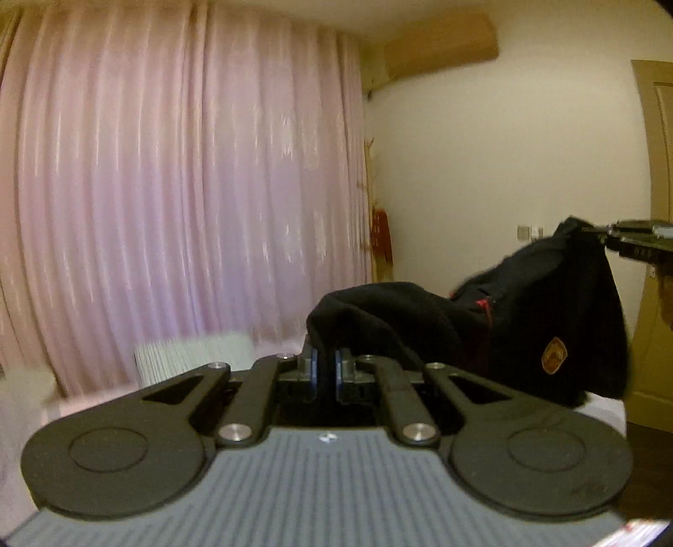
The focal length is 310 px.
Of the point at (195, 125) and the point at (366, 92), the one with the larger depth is the point at (366, 92).
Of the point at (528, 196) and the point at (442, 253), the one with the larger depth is the point at (442, 253).
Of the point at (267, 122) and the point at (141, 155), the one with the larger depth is the point at (267, 122).
